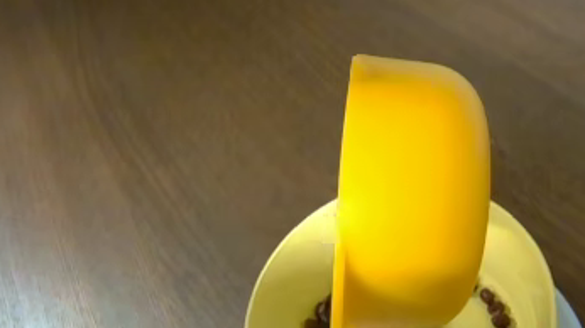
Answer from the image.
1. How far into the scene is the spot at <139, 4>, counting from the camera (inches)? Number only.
25.1
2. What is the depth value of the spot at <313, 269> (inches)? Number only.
9.8
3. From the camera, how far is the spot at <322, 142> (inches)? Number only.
15.6
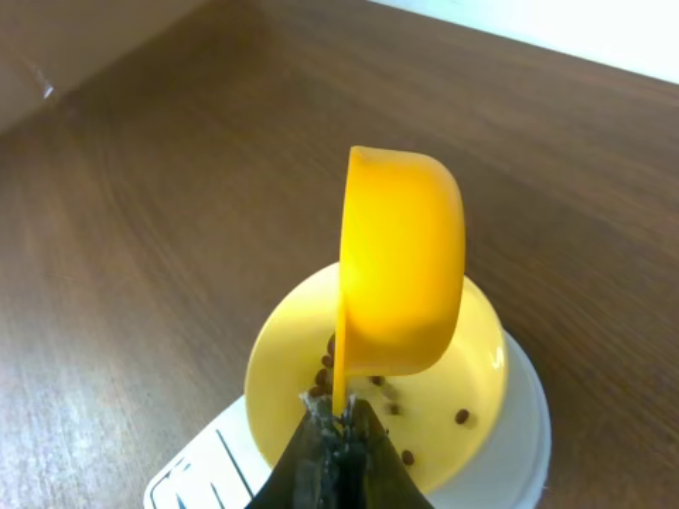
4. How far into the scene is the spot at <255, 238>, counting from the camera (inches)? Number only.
16.0
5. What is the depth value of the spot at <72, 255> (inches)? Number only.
18.9
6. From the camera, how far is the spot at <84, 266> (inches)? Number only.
18.1
